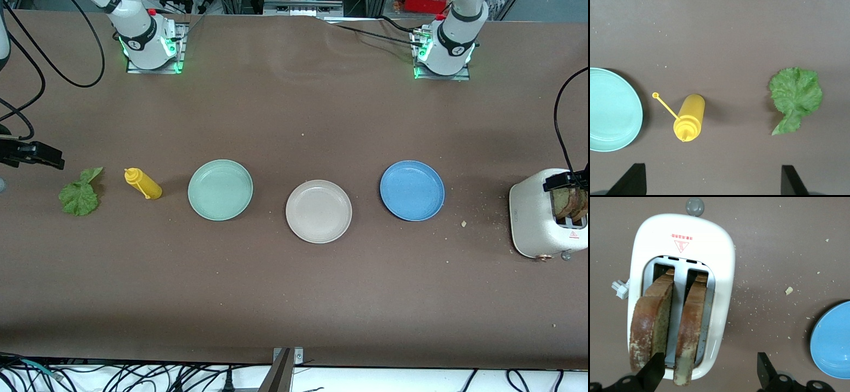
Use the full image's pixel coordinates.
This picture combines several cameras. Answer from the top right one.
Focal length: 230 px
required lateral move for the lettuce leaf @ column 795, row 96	Right.
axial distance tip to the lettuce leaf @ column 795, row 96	35.1 cm.
